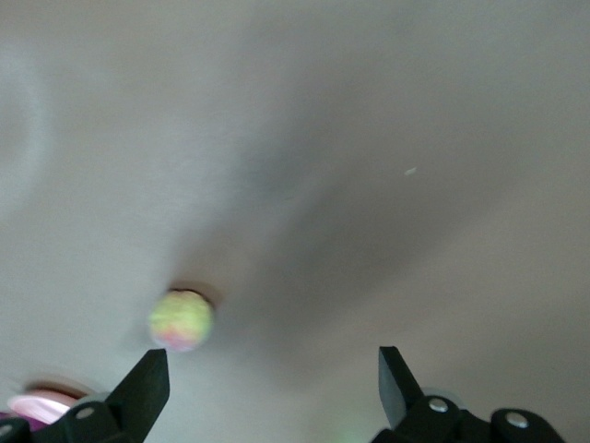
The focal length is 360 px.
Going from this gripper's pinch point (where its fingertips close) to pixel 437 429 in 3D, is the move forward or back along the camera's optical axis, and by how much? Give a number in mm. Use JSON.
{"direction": "back", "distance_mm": 71}

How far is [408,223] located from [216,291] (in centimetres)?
25.2

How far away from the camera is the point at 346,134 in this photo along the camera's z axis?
31.4 cm

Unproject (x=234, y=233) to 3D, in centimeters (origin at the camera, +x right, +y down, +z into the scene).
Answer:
(-7.0, 1.1, 39.8)

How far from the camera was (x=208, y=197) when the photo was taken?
1.232 feet

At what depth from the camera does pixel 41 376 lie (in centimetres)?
66.5

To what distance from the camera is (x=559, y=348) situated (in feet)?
1.38

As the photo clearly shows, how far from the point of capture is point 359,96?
0.963 feet

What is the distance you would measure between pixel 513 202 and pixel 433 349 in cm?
22.2

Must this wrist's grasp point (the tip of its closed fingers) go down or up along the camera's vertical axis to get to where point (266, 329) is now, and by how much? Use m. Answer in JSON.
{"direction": "down", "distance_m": 0.085}

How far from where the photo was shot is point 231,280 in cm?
44.1

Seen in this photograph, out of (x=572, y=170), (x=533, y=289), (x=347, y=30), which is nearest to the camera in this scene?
(x=347, y=30)

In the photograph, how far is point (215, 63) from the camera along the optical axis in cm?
29.6

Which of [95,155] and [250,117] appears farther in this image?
[95,155]

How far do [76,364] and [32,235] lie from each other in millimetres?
291

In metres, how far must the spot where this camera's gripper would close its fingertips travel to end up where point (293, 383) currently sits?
0.42

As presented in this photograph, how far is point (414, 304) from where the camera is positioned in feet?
1.36

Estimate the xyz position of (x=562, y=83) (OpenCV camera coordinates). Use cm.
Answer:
(19.9, -10.4, 26.5)

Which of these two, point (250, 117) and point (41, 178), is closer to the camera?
point (250, 117)

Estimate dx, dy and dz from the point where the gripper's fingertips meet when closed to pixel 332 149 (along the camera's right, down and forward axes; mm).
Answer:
(43, -127, 160)

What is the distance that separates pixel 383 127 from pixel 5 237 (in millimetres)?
489

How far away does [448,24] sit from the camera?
25.5 cm

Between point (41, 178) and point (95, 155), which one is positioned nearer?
point (95, 155)

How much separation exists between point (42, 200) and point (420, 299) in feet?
1.49

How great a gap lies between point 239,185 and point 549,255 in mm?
317

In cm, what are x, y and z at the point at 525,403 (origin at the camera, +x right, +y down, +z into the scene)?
(31.3, 24.7, 48.3)

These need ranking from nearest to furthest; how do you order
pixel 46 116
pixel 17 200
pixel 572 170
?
pixel 572 170, pixel 46 116, pixel 17 200
